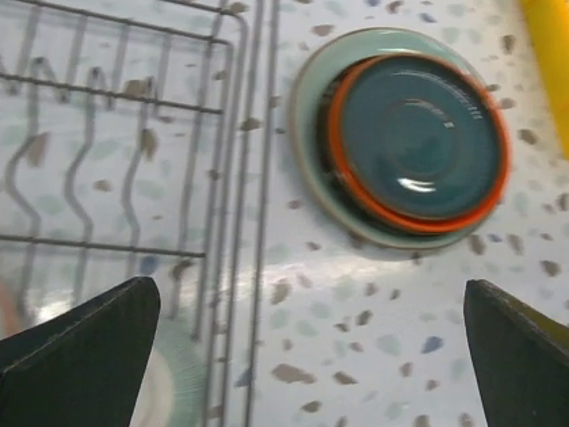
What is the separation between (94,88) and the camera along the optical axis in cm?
40.5

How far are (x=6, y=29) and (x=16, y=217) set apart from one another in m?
0.143

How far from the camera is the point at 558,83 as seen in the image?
48.2 centimetres

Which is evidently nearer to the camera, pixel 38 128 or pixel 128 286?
pixel 128 286

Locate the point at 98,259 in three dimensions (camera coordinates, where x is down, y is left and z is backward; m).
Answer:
(0.031, 0.126, -0.374)

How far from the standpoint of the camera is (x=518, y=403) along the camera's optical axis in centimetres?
10.3

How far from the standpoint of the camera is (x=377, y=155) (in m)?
0.396

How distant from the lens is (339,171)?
1.255ft

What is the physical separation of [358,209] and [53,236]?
8.36 inches

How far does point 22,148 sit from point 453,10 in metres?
0.402

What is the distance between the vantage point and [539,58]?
508 mm

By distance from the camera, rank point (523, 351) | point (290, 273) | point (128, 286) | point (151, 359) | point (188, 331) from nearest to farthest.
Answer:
point (523, 351), point (128, 286), point (151, 359), point (188, 331), point (290, 273)

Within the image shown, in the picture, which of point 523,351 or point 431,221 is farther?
point 431,221

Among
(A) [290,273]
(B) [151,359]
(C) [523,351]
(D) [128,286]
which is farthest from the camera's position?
(A) [290,273]

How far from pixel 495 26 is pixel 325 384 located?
387 mm

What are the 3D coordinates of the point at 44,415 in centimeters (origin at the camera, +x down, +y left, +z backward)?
(3.5, 4.1, -9.5)

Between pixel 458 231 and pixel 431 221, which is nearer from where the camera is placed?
pixel 431 221

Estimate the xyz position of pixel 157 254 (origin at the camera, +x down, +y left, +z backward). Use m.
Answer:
(0.028, 0.088, -0.383)

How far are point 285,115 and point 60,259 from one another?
0.648ft

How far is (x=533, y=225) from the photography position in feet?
1.514

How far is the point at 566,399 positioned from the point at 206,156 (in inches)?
13.92

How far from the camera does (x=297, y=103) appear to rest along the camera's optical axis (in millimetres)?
414

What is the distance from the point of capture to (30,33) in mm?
406
